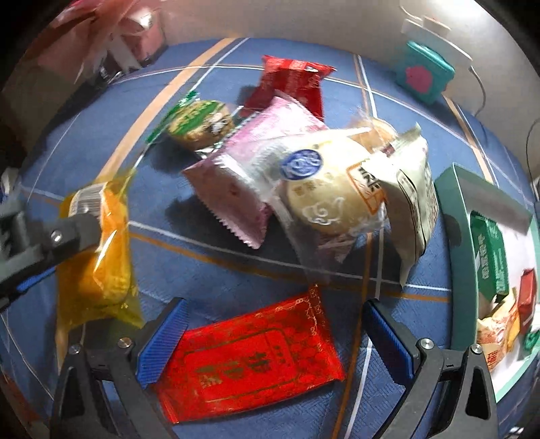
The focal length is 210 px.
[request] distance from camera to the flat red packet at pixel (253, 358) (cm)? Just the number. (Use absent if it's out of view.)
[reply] 9.1
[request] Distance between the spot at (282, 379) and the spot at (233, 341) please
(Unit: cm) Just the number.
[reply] 3.2
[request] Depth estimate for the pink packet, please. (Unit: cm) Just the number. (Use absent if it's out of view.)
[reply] 9.3
